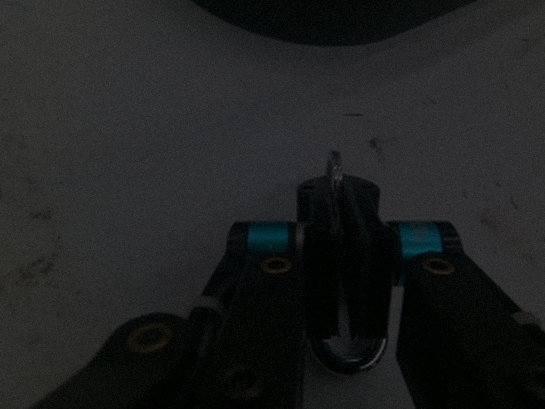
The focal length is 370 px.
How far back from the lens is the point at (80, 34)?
15.4 centimeters

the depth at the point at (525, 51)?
18.7 centimeters

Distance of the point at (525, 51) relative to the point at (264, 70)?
14.4 centimeters

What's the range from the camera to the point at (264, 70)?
15.6 centimeters

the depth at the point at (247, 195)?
12.6 centimeters

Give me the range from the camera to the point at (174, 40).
15.9 centimeters

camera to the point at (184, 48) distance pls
15.7 centimeters

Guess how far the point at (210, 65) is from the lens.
15.4 centimeters

